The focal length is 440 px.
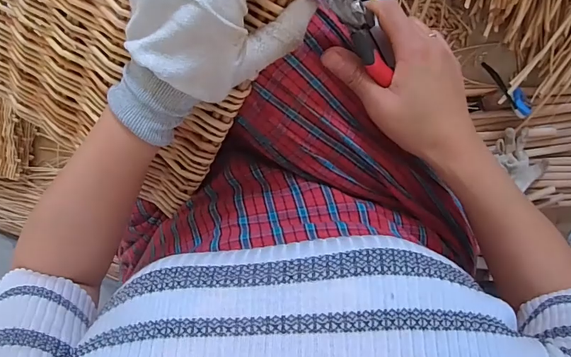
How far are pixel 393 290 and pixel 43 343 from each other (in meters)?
0.231

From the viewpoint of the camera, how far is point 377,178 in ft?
1.198

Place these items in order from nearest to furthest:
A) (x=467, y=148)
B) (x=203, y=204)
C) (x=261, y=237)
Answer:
(x=467, y=148), (x=261, y=237), (x=203, y=204)

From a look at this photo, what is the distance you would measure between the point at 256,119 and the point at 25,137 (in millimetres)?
817

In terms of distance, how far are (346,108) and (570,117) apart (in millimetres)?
641

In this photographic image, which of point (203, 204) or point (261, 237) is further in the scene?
point (203, 204)

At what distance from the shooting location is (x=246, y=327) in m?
0.233

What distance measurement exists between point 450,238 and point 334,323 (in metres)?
0.219

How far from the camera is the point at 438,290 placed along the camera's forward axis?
0.244 metres

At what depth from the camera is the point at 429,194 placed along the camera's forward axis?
0.391 m

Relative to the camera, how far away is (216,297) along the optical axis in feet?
0.818

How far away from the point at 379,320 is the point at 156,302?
12.9cm

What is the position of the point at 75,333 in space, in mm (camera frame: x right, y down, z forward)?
(-153, 126, 291)

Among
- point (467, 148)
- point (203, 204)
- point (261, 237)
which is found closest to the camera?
point (467, 148)

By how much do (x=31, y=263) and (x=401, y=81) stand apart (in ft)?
1.105

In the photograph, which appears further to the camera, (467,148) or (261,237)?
(261,237)

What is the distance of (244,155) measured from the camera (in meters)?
0.403

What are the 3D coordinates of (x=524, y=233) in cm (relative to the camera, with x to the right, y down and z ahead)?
(20.2, 5.6, 33.1)

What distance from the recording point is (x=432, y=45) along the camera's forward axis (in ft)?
1.036

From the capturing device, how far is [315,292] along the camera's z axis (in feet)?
0.810

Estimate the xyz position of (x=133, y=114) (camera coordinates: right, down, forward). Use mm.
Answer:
(-104, -42, 284)

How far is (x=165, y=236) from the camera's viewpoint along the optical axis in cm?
42.1
